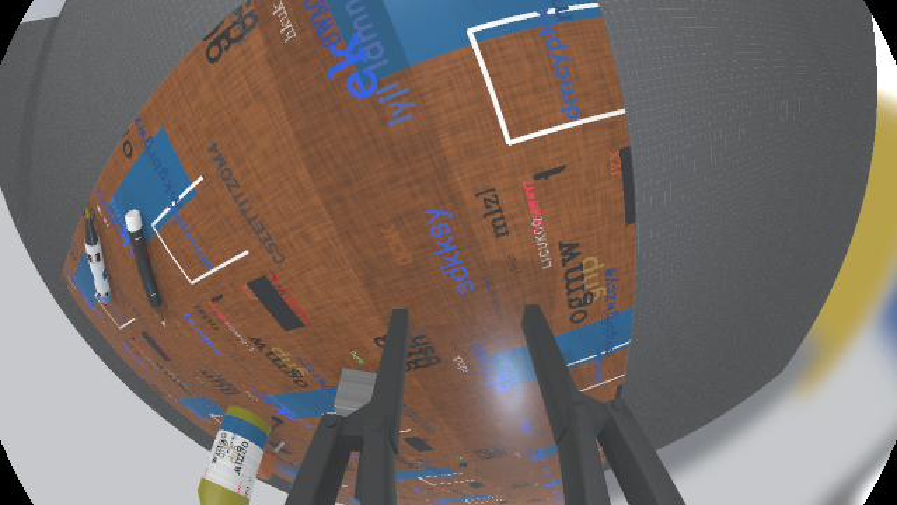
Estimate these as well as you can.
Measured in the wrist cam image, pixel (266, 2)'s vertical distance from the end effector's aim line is 15.3 cm up.
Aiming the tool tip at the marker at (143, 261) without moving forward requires 24.9 cm to the left and 1.3 cm up.
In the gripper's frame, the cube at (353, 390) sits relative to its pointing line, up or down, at 9.8 cm down.
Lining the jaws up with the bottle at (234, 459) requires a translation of 25.3 cm to the left and 22.3 cm down.
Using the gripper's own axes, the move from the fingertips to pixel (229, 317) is 18.4 cm to the left, 4.7 cm down and 4.4 cm forward.
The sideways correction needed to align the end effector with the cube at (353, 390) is 8.0 cm to the left.
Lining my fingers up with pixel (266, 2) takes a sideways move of 9.4 cm to the left.
